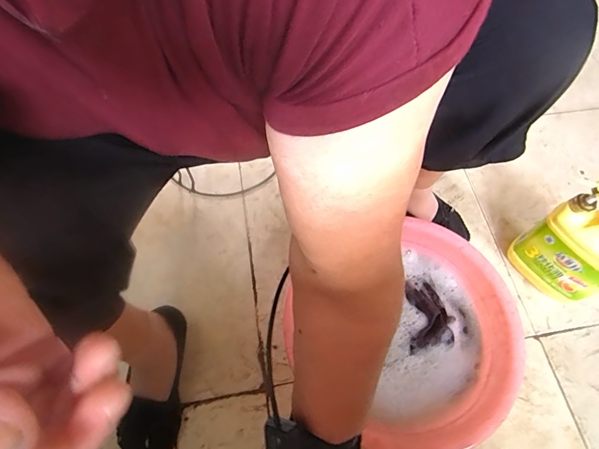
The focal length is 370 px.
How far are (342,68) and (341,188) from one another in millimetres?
67

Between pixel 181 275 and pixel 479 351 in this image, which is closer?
pixel 479 351

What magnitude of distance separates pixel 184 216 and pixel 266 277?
22.8cm

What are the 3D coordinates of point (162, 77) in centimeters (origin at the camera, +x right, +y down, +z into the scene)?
(-6.9, -7.4, 19.0)

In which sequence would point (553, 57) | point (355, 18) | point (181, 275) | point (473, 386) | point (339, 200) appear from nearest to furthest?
point (355, 18), point (339, 200), point (553, 57), point (473, 386), point (181, 275)

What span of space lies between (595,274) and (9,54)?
2.390 feet

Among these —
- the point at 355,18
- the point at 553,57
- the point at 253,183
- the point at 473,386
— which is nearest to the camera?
the point at 355,18

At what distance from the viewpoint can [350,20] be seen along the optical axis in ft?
0.43

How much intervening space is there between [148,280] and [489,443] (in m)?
0.67

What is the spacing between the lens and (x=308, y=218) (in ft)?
0.73

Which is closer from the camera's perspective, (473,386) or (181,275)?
(473,386)

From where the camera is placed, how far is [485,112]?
49.9cm

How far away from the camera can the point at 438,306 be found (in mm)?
633

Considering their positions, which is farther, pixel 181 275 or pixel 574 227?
pixel 181 275

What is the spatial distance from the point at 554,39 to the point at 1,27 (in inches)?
18.14

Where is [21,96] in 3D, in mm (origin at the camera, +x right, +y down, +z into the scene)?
(-170, -78, 232)

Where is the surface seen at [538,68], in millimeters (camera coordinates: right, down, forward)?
(267, -175, 409)

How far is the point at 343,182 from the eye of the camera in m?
0.19

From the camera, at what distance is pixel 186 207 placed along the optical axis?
797 millimetres

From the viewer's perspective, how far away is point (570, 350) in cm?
65.7

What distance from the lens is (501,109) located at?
47.5 cm

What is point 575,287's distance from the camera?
60.6 centimetres
